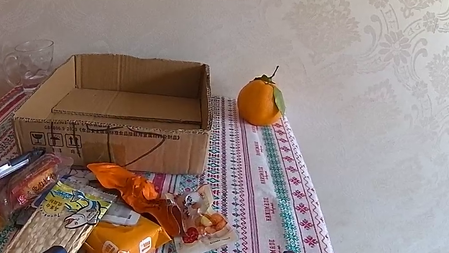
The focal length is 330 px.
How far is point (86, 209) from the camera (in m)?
0.30
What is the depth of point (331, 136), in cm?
66.1
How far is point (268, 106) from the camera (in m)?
0.53
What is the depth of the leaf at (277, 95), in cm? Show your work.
Physical size ≈ 5.1 cm
Edge pixels: (275, 85), (282, 114)
Size in pixels = √((282 − 275)² + (114 − 85)²) = 30 px
Distance from the camera = focal length × physical size ÷ size in pixels = 330 × 5.1 ÷ 30 = 56.1 cm
